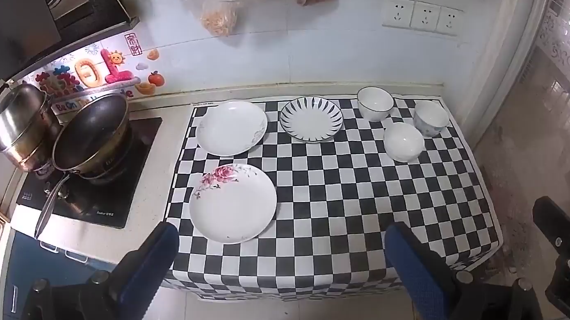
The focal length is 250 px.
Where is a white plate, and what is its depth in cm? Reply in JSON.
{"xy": [234, 200], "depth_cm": 60.0}
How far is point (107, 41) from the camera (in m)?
0.634
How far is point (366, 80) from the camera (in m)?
0.815
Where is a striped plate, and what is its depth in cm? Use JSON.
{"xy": [307, 118], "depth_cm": 74.8}
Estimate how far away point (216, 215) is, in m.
0.576
